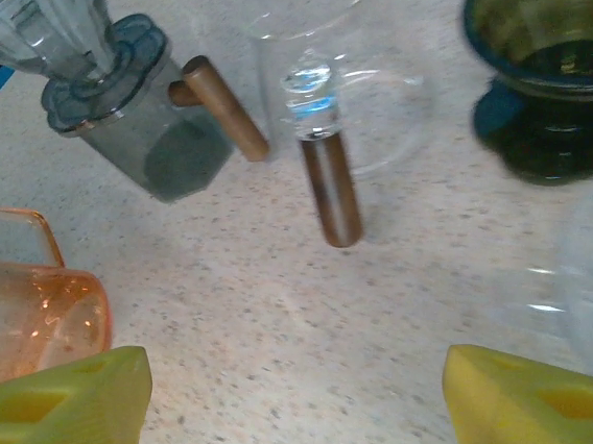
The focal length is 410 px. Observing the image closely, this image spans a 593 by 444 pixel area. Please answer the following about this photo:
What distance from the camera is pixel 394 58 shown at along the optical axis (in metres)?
0.308

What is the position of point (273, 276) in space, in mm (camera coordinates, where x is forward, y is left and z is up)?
(259, 15, -35)

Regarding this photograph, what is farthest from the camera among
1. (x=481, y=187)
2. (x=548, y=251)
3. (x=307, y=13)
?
(x=307, y=13)

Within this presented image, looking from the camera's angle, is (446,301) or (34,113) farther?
(34,113)

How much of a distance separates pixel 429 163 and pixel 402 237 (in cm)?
5.3

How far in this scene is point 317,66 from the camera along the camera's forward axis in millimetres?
173

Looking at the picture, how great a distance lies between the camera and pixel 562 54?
0.221 metres

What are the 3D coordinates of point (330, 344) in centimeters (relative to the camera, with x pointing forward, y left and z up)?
(22.7, -1.9, -6.8)

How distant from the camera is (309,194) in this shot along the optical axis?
27.9 centimetres

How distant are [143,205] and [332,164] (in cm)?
20.5

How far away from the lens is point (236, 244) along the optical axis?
281 mm

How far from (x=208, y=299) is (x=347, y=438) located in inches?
4.73

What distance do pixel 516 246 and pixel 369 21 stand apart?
0.225m

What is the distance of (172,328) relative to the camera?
0.881 ft

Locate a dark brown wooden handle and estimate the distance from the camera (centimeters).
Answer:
(330, 191), 19.6 centimeters

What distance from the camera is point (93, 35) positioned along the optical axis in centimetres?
21.4

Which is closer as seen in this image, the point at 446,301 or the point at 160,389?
the point at 446,301

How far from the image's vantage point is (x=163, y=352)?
26.3 cm
